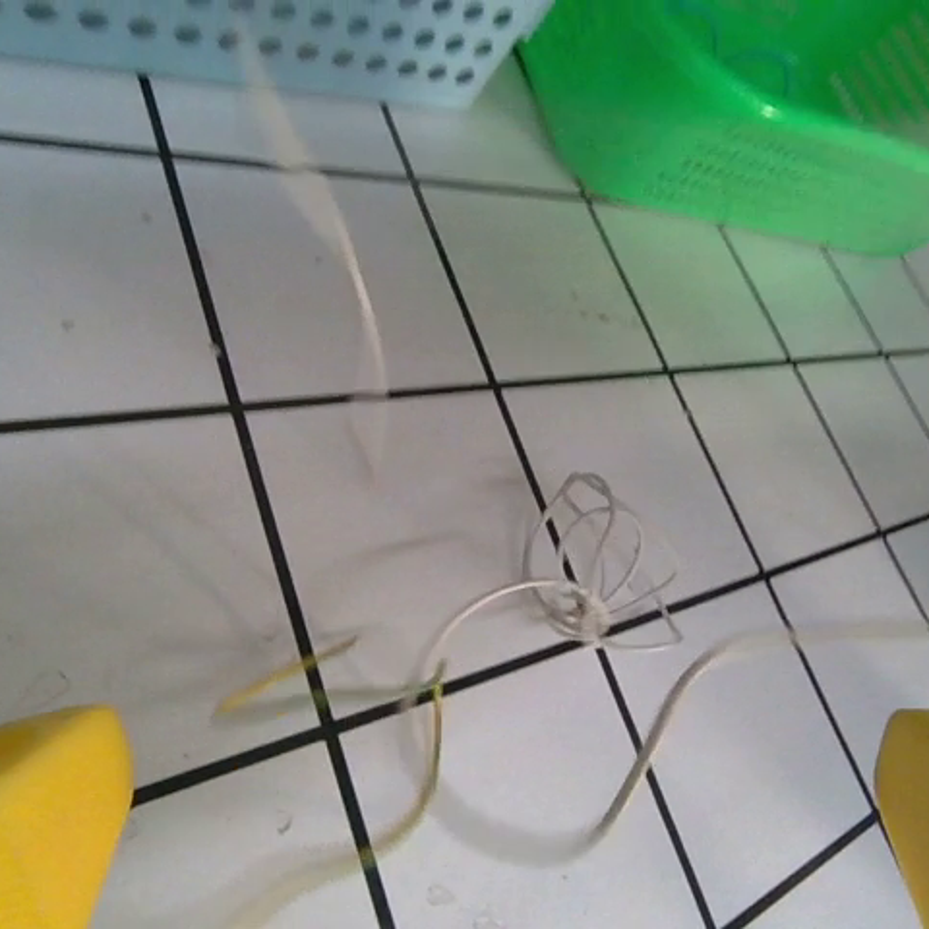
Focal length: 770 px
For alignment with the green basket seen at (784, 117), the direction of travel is right.
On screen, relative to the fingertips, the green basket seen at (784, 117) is higher.
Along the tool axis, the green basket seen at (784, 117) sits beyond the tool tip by 26.5 cm.
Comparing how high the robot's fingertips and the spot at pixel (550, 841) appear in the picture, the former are higher.
